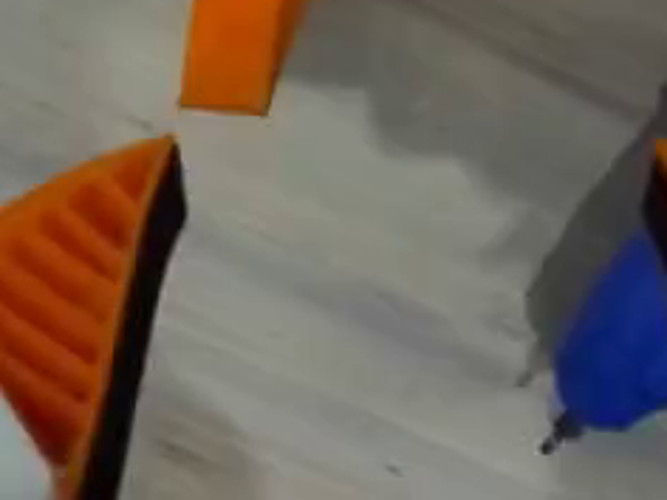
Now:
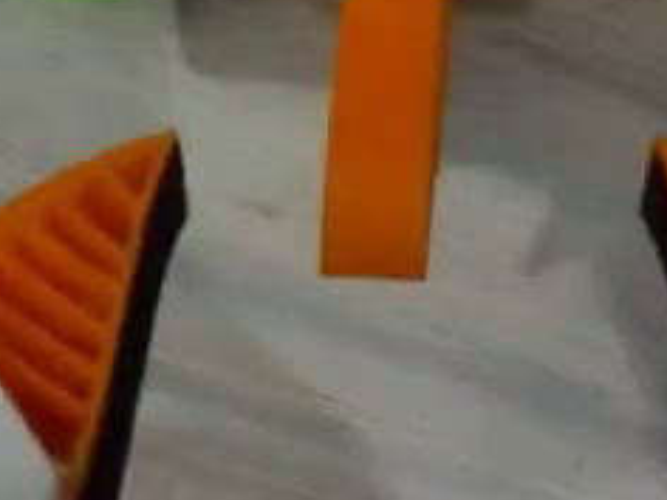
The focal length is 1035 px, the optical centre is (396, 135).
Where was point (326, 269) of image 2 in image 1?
[182, 103]
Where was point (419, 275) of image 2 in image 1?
[259, 111]
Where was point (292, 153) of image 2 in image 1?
[171, 71]
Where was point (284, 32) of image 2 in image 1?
out of view
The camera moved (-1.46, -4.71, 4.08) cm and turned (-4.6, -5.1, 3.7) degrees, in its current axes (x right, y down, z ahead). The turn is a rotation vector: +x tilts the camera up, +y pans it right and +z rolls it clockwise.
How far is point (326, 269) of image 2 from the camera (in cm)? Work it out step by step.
Match in image 1: (182, 103)
Lens distortion: small
Without the rotation = (182, 103) rotated by (4.6, 5.1, -3.7) degrees = (271, 31)
Parallax in y = 31 - 269 = -238 px
Pixels from centre = 31 - 135 = -104 px
Depth = (focal length * move down - pixels from centre * move ahead) / parallax = (1035 * (-4.71) - (-104) * 4.08) / (-238) = (-4874.85 - (-424.32)) / (-238) = -4450.53 / (-238) = 18.7 cm
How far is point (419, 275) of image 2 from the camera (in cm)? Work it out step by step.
Match in image 1: (259, 111)
Lens distortion: small
Without the rotation = (259, 111) rotated by (4.6, 5.1, -3.7) degrees = (348, 34)
Parallax in y = 34 - 275 = -241 px
Pixels from centre = 34 - 135 = -101 px
Depth = (focal length * move down - pixels from centre * move ahead) / parallax = (1035 * (-4.71) - (-101) * 4.08) / (-241) = (-4874.85 - (-412.08)) / (-241) = -4462.77 / (-241) = 18.5 cm
